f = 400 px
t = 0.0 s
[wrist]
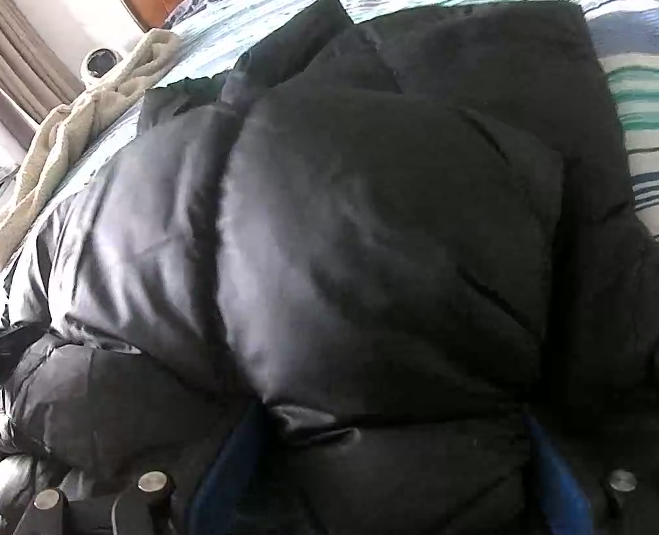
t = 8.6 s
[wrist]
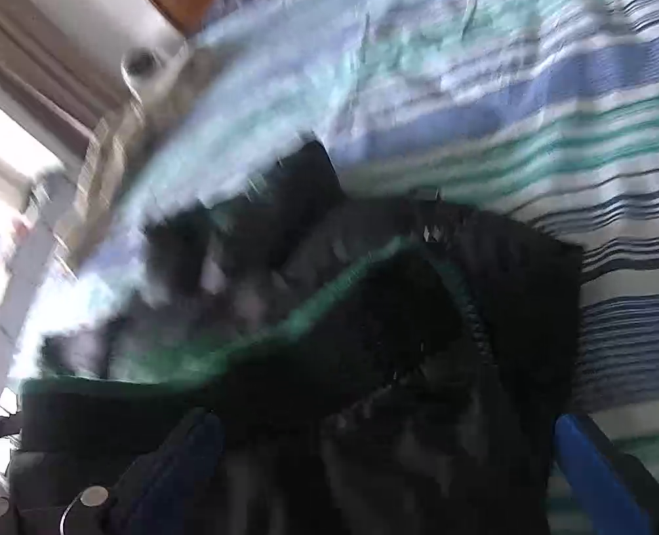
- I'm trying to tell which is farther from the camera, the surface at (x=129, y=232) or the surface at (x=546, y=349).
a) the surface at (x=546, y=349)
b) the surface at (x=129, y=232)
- b
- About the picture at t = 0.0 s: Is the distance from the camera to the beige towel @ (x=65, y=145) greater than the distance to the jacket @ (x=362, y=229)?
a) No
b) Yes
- b
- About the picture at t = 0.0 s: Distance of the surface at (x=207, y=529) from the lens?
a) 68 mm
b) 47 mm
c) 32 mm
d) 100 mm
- a
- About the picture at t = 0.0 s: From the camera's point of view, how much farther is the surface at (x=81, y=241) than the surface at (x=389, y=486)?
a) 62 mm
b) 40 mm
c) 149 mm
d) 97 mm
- a
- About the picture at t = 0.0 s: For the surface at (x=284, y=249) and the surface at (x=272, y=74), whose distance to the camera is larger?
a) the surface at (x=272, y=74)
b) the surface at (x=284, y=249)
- a
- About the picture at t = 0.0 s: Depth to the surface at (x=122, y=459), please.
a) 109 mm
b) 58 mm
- a
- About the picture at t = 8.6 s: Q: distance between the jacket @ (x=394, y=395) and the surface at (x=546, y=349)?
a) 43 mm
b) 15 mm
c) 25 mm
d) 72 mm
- d
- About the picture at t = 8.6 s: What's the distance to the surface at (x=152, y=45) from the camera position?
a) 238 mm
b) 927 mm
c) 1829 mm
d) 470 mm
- c
